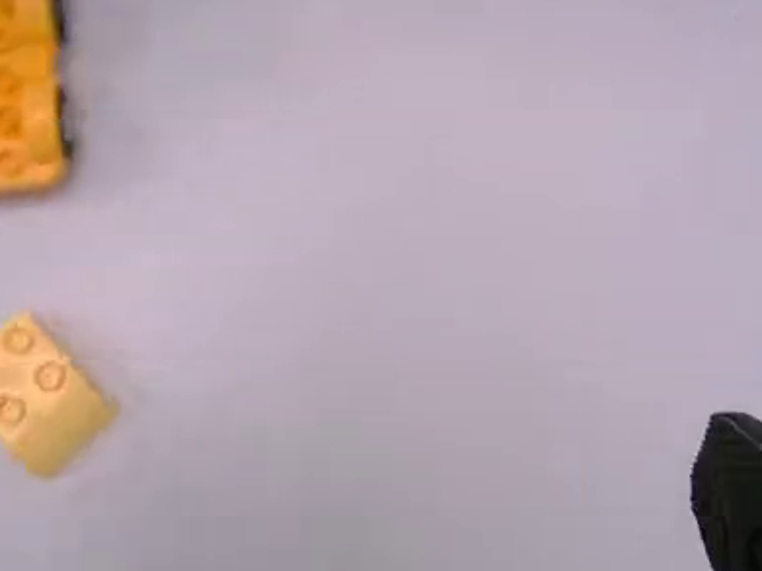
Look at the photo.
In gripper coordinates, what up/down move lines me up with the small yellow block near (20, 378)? You'd move 3.7 inches down.
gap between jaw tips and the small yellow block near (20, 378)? I estimate 7.5 inches.
